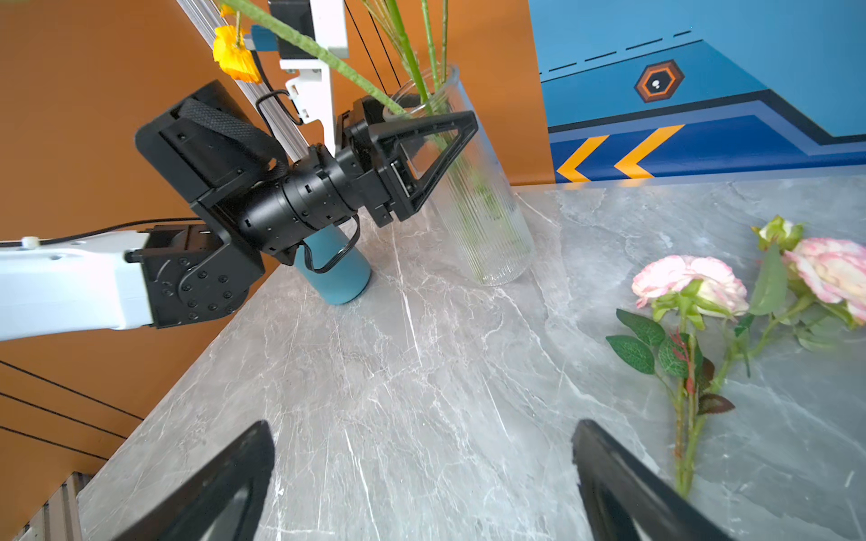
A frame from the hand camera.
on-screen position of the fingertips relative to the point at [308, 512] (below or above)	above
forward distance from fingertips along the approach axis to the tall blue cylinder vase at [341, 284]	363 millimetres
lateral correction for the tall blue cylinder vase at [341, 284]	left
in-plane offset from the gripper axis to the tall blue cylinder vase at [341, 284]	left 127 millimetres / down 165 millimetres
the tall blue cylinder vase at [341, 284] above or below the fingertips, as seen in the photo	above
